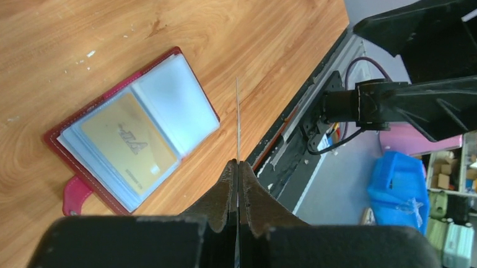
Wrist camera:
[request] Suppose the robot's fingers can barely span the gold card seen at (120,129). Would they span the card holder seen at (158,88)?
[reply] No
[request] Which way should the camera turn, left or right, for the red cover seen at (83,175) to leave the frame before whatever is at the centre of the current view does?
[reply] Right
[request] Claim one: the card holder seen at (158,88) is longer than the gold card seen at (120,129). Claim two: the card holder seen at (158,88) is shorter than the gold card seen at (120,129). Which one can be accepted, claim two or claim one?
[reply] Claim one
